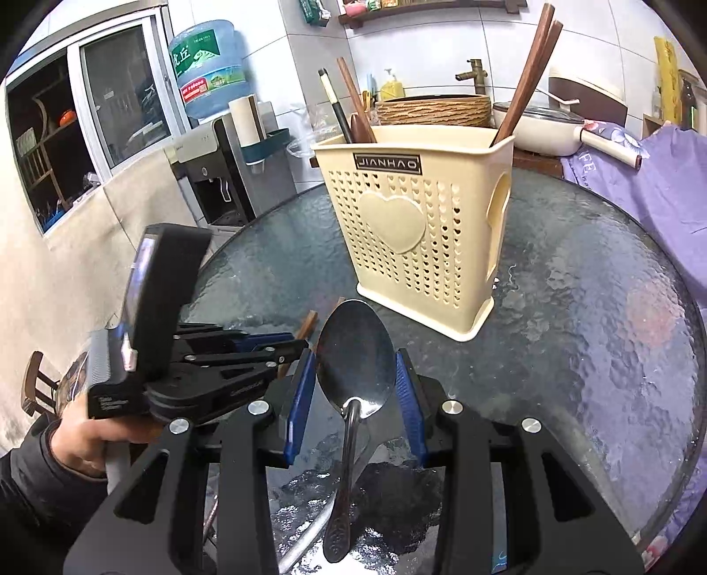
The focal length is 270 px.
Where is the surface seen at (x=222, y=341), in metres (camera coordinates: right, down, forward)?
(-0.098, 0.042, 0.186)

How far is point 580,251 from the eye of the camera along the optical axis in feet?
0.846

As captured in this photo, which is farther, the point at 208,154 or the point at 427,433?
the point at 208,154

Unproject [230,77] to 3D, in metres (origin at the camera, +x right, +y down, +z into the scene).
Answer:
(-0.428, -0.728, 0.670)

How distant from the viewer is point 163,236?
0.103 meters

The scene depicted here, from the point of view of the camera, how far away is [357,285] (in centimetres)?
29.1

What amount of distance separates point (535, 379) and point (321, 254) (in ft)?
0.965

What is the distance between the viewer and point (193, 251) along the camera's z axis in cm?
11.6

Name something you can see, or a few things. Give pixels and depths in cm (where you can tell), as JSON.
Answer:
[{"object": "round glass table", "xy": [619, 310]}, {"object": "spoon", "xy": [356, 358], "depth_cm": 12.5}]

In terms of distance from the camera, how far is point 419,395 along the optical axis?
0.283ft

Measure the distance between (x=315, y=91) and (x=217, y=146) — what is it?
16.03 inches

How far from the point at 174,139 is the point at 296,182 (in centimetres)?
57.4

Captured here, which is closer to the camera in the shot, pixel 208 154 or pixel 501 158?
pixel 501 158

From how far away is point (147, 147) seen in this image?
0.774 meters

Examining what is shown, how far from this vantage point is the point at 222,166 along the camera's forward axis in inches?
30.70

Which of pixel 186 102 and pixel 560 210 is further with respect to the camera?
pixel 186 102

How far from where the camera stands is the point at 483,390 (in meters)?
0.178

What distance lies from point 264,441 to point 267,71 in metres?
1.112
